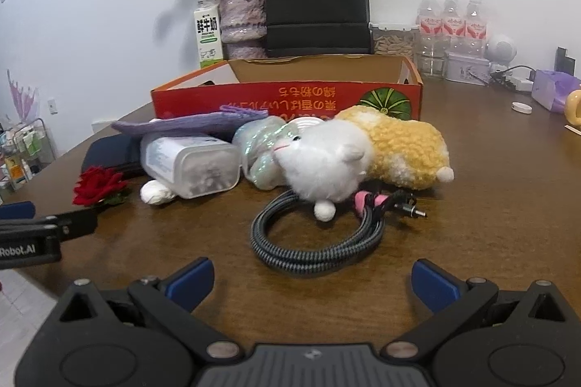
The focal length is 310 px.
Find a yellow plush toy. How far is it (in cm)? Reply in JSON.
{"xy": [412, 157], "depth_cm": 21.7}
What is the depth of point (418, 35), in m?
0.64
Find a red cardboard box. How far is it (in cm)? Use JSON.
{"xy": [309, 85], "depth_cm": 30.2}
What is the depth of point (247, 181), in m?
0.28
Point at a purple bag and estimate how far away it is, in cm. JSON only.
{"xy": [551, 87], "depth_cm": 45.0}
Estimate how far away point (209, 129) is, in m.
0.27
